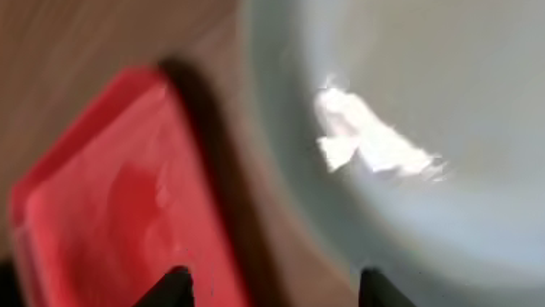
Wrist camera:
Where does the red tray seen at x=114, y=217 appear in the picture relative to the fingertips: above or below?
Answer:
Above.
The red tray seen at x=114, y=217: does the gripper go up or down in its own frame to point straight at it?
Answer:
Down.
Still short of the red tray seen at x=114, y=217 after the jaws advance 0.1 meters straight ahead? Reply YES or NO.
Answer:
YES.
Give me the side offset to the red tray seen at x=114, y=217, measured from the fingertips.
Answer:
Left by 0.127 meters.
